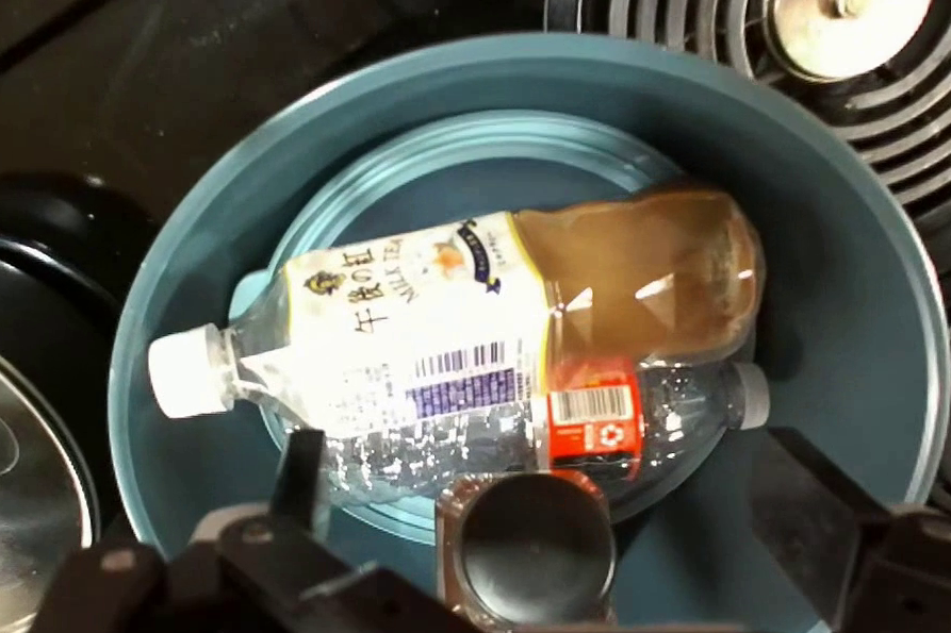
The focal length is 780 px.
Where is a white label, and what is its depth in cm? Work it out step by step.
Location: (420, 315)
Endpoints: (285, 354), (544, 300)
Span in pixels = √((544 - 285)² + (354 - 300)²) = 265 px
Physical span ≈ 8.9 cm
Distance from the camera = focal length · physical span / span in pixels = 780 · 8.9 / 265 = 26.2 cm
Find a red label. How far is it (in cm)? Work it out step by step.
Location: (594, 392)
Endpoints: (547, 412), (639, 405)
Span in pixels = √((639 - 547)² + (412 - 405)²) = 92 px
Physical span ≈ 3.6 cm
Distance from the camera = focal length · physical span / span in pixels = 780 · 3.6 / 92 = 30.5 cm
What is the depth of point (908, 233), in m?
0.24
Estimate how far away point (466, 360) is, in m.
0.27
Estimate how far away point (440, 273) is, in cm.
26.7
